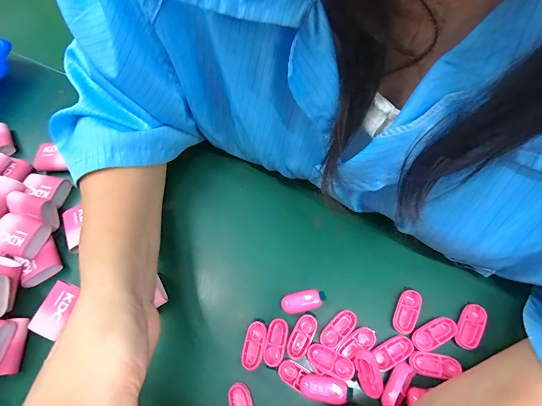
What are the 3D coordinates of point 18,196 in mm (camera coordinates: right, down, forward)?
(-243, -6, 281)

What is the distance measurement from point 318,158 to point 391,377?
0.175 meters

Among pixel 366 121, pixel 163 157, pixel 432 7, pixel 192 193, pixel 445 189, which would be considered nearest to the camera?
pixel 432 7

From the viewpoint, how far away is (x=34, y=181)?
1.004ft

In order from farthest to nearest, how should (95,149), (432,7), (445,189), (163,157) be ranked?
(163,157), (95,149), (445,189), (432,7)

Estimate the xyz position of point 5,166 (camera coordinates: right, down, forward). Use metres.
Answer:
(-0.280, -0.038, 0.309)

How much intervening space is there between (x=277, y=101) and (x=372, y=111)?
68 millimetres

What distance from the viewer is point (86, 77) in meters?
0.257

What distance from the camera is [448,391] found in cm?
17.6

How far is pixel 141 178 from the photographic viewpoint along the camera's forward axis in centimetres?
24.1

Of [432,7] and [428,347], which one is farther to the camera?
[428,347]

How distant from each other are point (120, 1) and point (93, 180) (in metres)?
0.124

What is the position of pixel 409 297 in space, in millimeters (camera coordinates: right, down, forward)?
(112, 76, 236)

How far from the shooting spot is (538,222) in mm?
171

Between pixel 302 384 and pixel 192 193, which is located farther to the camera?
pixel 192 193

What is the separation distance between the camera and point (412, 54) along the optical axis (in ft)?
0.601

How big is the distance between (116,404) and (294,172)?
7.92 inches

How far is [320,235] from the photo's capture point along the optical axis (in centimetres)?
28.1

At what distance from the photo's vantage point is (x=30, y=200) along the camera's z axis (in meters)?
0.283

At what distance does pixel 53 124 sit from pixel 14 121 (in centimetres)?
16.8

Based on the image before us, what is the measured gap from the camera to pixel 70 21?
0.213 meters

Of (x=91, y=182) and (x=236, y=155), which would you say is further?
(x=236, y=155)

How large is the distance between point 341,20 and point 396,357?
9.28 inches
